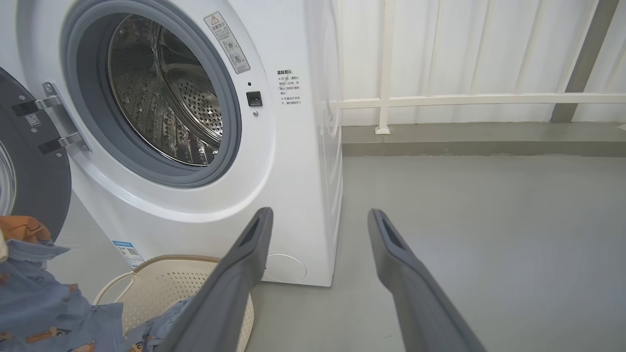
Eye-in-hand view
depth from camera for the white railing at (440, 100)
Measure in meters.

Around 1.040 meters.

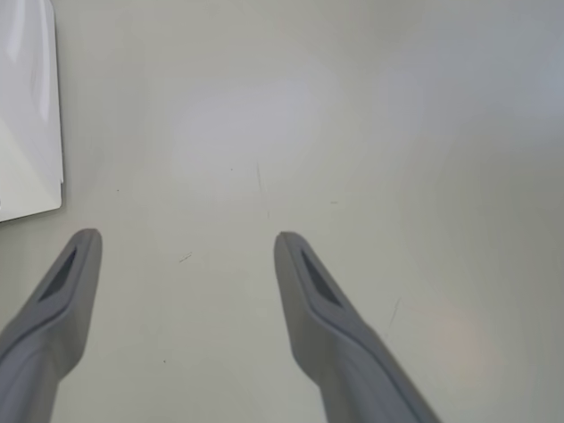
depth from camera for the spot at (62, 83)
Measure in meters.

Around 0.571 meters.

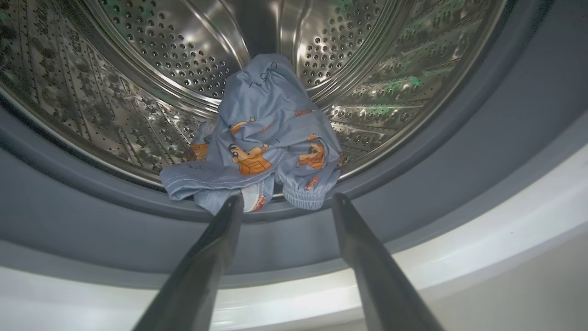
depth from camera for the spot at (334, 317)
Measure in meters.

Around 0.229 meters.

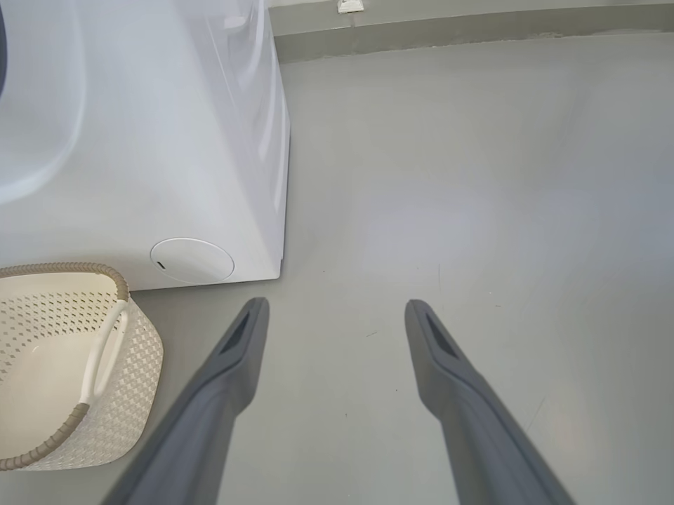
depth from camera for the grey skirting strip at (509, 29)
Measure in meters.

Around 0.874 meters.

